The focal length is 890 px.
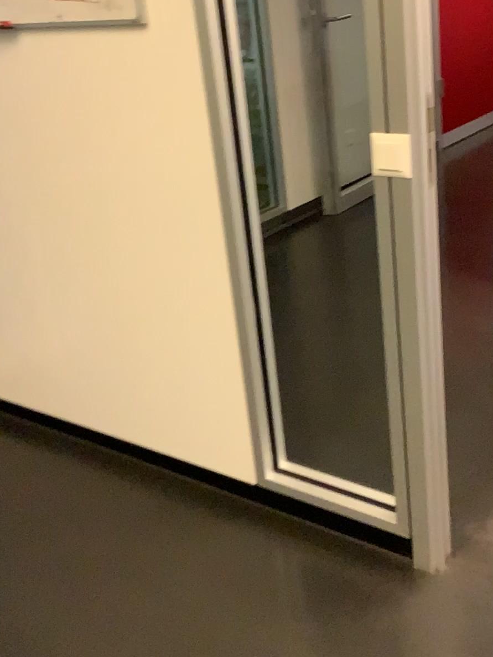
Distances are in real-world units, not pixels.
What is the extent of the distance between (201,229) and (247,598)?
88cm

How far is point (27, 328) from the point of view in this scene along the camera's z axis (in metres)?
2.81

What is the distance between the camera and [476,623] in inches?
76.6

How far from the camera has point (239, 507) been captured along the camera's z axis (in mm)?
2450

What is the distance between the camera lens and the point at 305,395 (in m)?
2.99

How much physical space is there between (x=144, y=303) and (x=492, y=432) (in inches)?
43.1

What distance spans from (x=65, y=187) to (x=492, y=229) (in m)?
2.60

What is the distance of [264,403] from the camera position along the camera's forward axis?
2.36m

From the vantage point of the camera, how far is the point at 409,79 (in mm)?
1672

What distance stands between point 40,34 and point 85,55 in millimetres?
176

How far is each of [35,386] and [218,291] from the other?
3.20 ft

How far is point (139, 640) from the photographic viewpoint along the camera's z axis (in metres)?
2.05

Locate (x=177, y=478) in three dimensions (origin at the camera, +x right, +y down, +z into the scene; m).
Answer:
(-0.20, 0.43, 2.60)

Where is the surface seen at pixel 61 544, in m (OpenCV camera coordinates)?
(-0.49, 0.57, 2.41)

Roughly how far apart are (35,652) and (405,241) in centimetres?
123

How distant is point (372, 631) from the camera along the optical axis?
6.46 feet

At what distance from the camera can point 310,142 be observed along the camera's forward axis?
15.9 feet

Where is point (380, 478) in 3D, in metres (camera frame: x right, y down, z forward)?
(0.36, 0.41, 2.42)
